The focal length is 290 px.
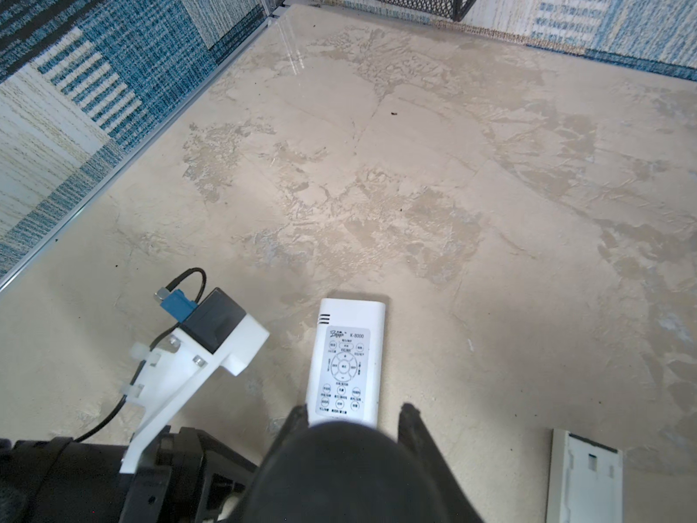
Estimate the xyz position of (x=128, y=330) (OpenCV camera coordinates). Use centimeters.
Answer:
(-21.6, 6.3, 29.3)

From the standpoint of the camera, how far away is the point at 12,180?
38.3cm

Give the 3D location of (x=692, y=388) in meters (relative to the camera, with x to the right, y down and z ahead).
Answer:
(0.227, 0.078, 0.191)

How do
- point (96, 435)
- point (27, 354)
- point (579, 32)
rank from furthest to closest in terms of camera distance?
point (579, 32) > point (27, 354) > point (96, 435)

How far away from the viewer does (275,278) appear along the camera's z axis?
0.28 m

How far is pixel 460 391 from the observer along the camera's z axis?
0.22 metres

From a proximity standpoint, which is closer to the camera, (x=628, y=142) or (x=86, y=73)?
(x=628, y=142)

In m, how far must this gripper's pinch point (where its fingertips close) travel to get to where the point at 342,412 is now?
0.13

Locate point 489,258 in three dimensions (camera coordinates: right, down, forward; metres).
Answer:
(0.121, -0.002, 0.251)

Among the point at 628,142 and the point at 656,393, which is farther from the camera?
the point at 628,142

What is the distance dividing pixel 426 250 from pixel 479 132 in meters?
0.14

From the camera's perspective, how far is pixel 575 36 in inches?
13.15

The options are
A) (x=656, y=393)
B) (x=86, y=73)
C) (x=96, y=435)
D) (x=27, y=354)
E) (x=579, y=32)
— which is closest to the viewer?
(x=656, y=393)

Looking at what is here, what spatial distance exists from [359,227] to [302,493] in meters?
0.24

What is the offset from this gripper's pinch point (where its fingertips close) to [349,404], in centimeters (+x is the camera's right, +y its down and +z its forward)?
(0.1, 4.6, 11.7)

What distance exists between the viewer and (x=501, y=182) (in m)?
0.28

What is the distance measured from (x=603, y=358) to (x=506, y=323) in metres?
0.07

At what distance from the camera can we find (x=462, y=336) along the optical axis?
0.758 feet

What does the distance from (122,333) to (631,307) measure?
441 mm

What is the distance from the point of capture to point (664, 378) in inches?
7.72

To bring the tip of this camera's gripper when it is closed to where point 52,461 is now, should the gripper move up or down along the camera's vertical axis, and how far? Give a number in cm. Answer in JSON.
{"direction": "down", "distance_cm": 3.5}

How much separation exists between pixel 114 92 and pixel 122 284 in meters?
0.29

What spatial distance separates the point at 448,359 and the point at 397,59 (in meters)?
0.35

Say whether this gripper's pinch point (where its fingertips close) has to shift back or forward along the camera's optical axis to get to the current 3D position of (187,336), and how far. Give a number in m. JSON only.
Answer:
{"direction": "forward", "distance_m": 0.077}

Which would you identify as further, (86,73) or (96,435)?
(86,73)

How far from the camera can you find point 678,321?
0.21 meters

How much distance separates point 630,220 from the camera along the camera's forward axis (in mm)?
241
